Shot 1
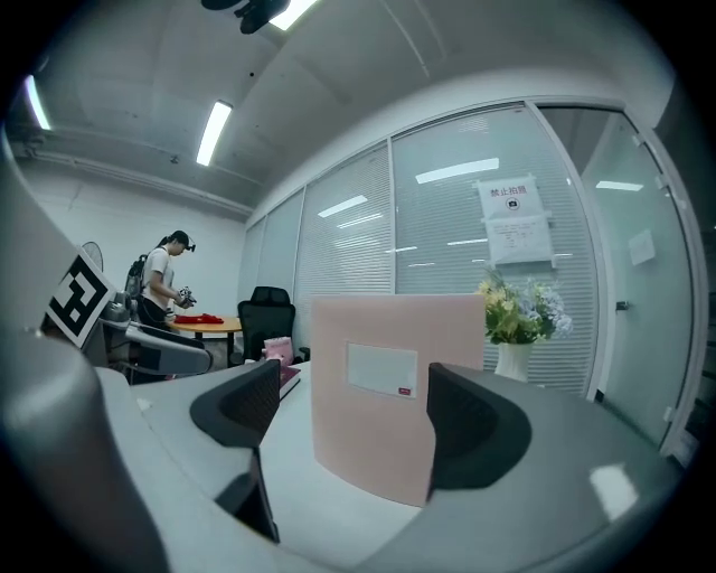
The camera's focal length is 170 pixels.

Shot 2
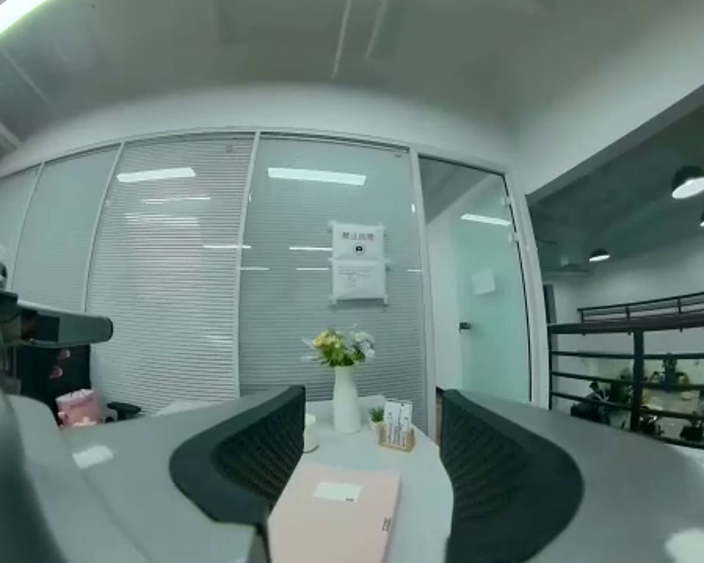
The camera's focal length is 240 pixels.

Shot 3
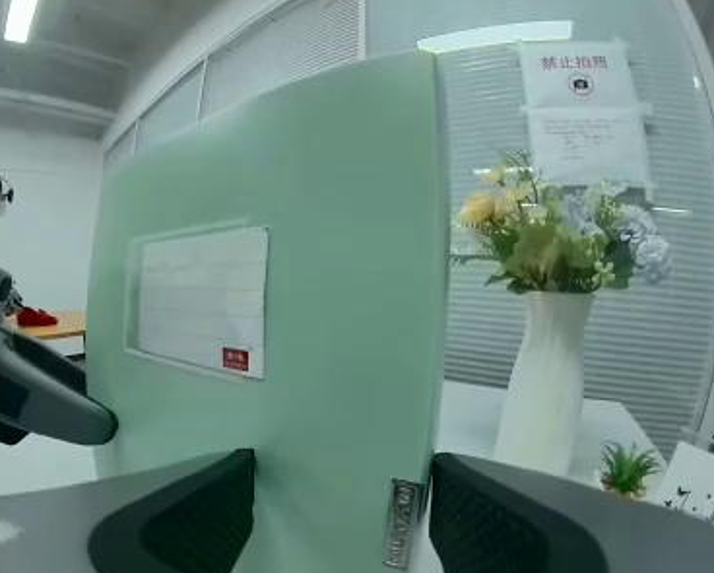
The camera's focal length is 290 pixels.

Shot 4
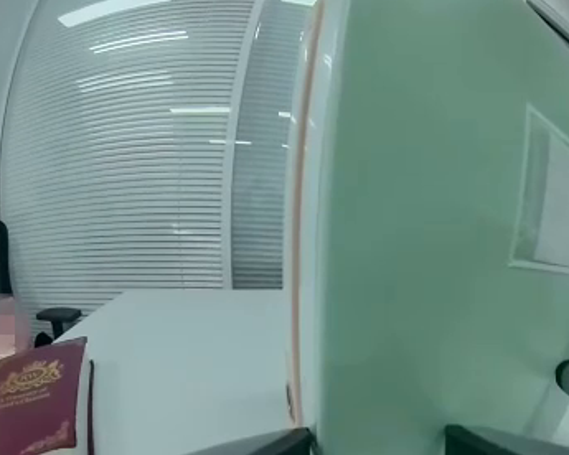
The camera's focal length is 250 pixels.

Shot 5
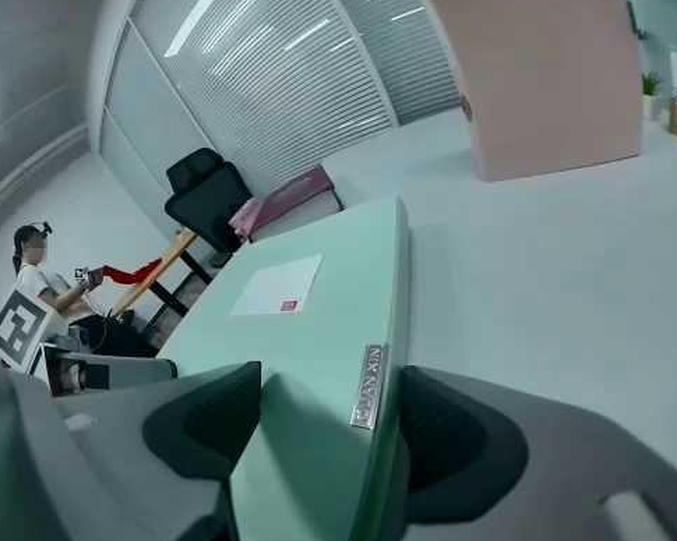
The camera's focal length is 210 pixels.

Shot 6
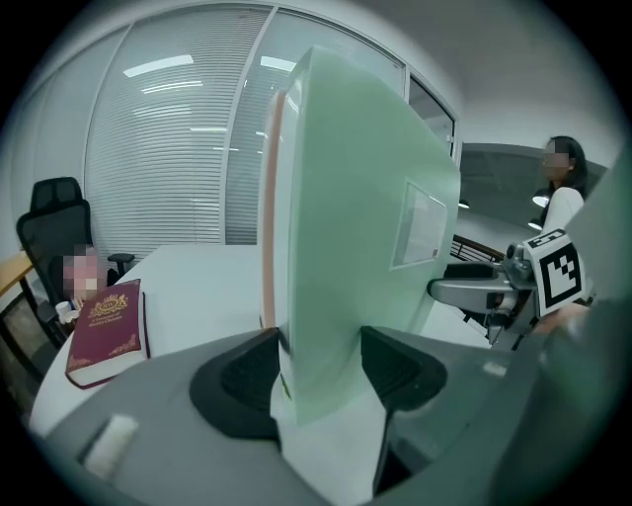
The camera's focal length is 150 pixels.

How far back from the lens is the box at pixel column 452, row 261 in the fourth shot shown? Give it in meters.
The box at pixel column 452, row 261 in the fourth shot shown has a depth from the camera of 0.06m.
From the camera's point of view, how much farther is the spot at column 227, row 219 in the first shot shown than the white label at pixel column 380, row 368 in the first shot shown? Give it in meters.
Depth-wise, the spot at column 227, row 219 in the first shot shown exceeds the white label at pixel column 380, row 368 in the first shot shown by 2.67m.
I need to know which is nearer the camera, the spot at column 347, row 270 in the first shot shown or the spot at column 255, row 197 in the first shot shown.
Of the two, the spot at column 347, row 270 in the first shot shown and the spot at column 255, row 197 in the first shot shown, the one nearest the camera is the spot at column 347, row 270 in the first shot shown.
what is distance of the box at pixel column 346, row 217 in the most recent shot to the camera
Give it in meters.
Seen from the camera, the box at pixel column 346, row 217 in the most recent shot lies at a depth of 0.07m.
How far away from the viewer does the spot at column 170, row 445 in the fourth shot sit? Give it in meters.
From the lens, the spot at column 170, row 445 in the fourth shot is about 0.19m away.
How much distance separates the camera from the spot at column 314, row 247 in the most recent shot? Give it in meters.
The depth at the spot at column 314, row 247 in the most recent shot is 0.06m.
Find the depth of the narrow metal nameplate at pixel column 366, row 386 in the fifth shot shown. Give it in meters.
The z-distance from the camera to the narrow metal nameplate at pixel column 366, row 386 in the fifth shot shown is 0.08m.
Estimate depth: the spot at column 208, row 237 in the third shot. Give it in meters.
The depth at the spot at column 208, row 237 in the third shot is 0.10m.
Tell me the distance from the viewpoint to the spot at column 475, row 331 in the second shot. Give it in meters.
The spot at column 475, row 331 in the second shot appears at a camera distance of 2.08m.
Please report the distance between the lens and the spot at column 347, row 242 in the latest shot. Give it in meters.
Seen from the camera, the spot at column 347, row 242 in the latest shot lies at a depth of 0.07m.
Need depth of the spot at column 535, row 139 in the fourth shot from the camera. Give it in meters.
The estimated depth of the spot at column 535, row 139 in the fourth shot from the camera is 0.06m.
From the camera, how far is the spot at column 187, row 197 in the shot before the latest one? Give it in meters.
The estimated depth of the spot at column 187, row 197 in the shot before the latest one from the camera is 1.01m.
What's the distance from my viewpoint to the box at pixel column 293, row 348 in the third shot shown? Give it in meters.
The z-distance from the camera to the box at pixel column 293, row 348 in the third shot shown is 0.09m.
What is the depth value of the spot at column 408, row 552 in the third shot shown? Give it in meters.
The spot at column 408, row 552 in the third shot shown sits 0.07m from the camera.
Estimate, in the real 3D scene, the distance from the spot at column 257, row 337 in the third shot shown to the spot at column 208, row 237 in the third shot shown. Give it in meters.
A string stretched from the spot at column 257, row 337 in the third shot shown to the spot at column 208, row 237 in the third shot shown would measure 0.04m.
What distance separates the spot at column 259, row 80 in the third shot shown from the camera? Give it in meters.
From the lens, the spot at column 259, row 80 in the third shot shown is about 1.22m away.
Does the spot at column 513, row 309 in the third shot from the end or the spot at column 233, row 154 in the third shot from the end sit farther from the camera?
Depth comparison of the spot at column 513, row 309 in the third shot from the end and the spot at column 233, row 154 in the third shot from the end: the farther is the spot at column 233, row 154 in the third shot from the end.
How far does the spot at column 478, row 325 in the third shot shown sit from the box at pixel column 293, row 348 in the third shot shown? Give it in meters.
The box at pixel column 293, row 348 in the third shot shown and the spot at column 478, row 325 in the third shot shown sit about 0.80m from each other.
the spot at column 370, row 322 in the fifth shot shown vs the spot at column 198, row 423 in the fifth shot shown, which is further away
Of the spot at column 370, row 322 in the fifth shot shown and the spot at column 198, row 423 in the fifth shot shown, the more remote from the camera is the spot at column 370, row 322 in the fifth shot shown.
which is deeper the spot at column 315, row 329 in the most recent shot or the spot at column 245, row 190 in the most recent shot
Comparing the spot at column 245, row 190 in the most recent shot and the spot at column 315, row 329 in the most recent shot, the more distant object is the spot at column 245, row 190 in the most recent shot.
